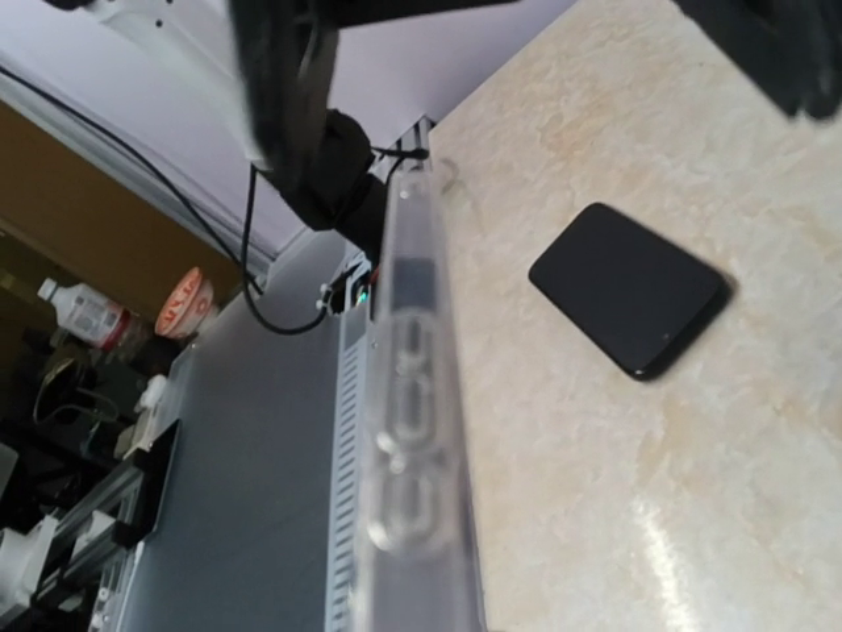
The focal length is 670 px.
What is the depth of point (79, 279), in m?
1.659
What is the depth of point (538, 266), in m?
0.445
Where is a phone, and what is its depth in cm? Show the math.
Location: (641, 296)
Edge pixels: (585, 333), (668, 242)
Span in the image = √((668 − 585)² + (333 − 242)²) = 123 px
True span ≈ 7.1 cm
Distance from the camera = focal length × true span / span in the image = 670 × 7.1 / 123 = 38.7 cm
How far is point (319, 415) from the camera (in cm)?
57.0
